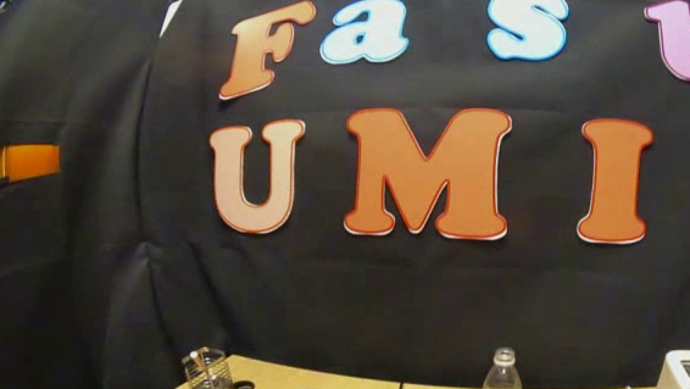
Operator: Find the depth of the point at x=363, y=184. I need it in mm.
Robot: 888
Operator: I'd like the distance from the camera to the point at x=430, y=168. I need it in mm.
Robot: 832
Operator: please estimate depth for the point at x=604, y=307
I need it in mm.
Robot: 676
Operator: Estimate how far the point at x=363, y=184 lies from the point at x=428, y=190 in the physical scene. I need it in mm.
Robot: 150
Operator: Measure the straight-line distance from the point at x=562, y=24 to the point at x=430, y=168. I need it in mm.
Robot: 513
